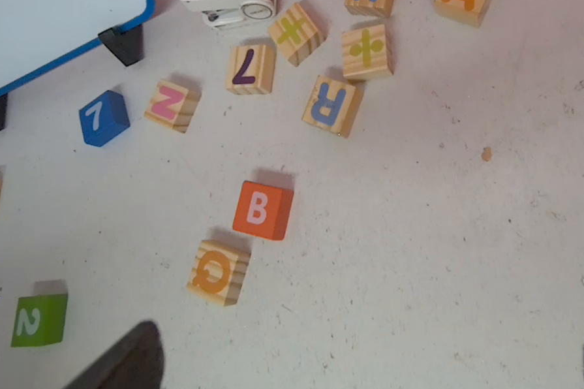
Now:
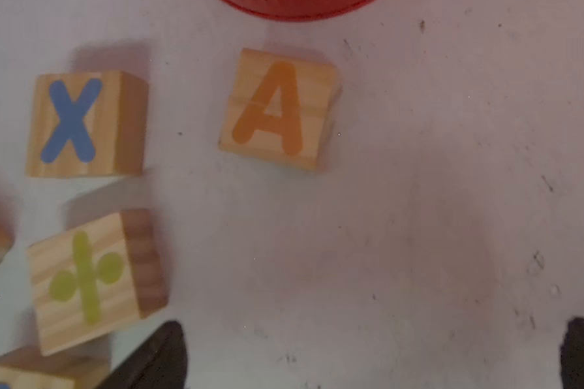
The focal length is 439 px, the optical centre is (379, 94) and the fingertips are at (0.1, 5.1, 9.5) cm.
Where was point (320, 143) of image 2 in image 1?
[481, 8]
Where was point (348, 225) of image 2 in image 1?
[486, 53]
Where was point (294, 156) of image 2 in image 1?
[469, 11]
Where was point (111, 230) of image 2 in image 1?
[379, 31]
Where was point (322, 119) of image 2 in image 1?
out of view
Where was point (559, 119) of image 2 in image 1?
out of view
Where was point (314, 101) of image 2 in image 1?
out of view
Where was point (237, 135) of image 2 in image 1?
out of view
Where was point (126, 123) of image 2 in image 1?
out of view
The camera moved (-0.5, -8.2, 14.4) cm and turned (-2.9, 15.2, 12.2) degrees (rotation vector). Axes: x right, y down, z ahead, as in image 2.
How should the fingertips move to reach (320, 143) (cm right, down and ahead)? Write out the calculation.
In image 1: (481, 8)
Lens distortion: small, but non-square pixels can throw off triangulation
Depth ≈ 13.1 cm
Right of the camera = (x − centre x) × depth ÷ focal length = (320 − 379) × 13.1 ÷ 439 = -1.8 cm
Down from the camera = (y − centre y) × depth ÷ focal length = (143 − 94) × 13.1 ÷ 439 = 1.5 cm
From the fingertips = (right, down, depth) − fingertips = (-1.8, 1.5, 13.1) − (0.1, 5.1, 9.5) = (-1.9, -3.6, 3.6) cm
If I closed now, would that point be between the fingertips? no
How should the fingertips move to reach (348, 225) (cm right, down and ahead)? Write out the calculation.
In image 1: (486, 53)
Lens distortion: small
Corrected for the turn = (486, 53) rotated by (2.9, -15.2, -12.2) degrees = (356, 23)
Parallax in y = 23 − 225 = -202 px
Pixels from centre = 23 − 94 = -71 px
Depth = (focal length × move down − pixels from centre × move ahead) ÷ parallax = (439 × (-8.2) − (-71) × 14.4) ÷ (-202) = (-3599.8 − (-1022.4)) ÷ (-202) = -2577.4 ÷ (-202) = 12.8 cm
Right of the camera ≈ -0.9 cm
Down from the camera ≈ 3.5 cm
From the fingertips = (right, down, depth) − fingertips = (-0.9, 3.5, 12.8) − (0.1, 5.1, 9.5) = (-1.0, -1.6, 3.3) cm
If I closed now, would that point be between the fingertips? no
